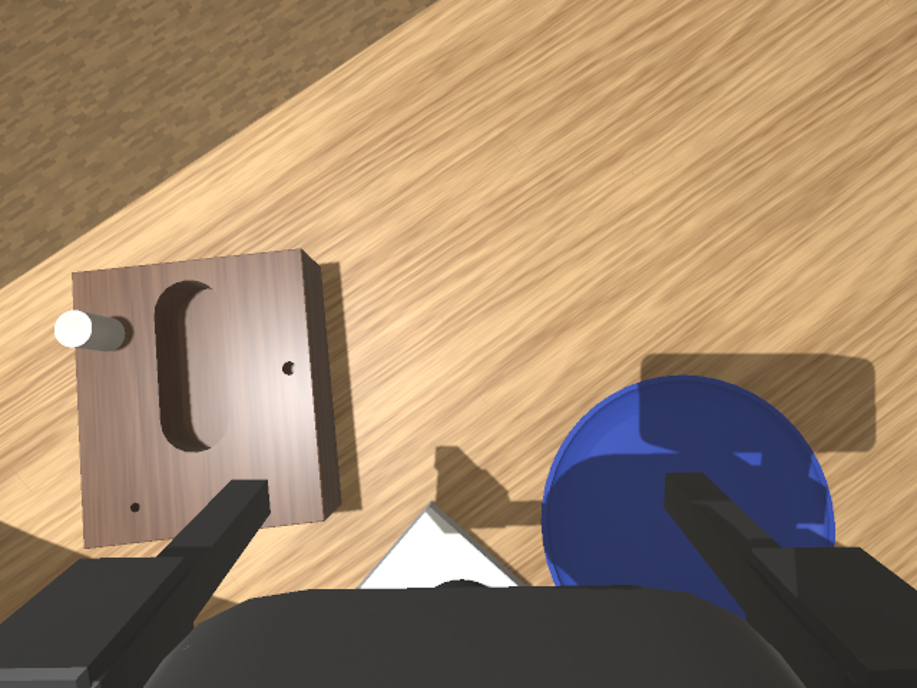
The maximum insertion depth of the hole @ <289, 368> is 0.8 centimeters.
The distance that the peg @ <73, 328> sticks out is 2.2 centimeters.
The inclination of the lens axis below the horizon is 85 degrees.
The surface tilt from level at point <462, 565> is 0 degrees.
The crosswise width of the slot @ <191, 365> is 3.1 centimeters.
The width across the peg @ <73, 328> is 1.6 centimeters.
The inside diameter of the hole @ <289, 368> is 0.6 centimeters.
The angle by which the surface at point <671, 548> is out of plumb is 90 degrees.
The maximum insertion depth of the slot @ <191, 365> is 2.1 centimeters.
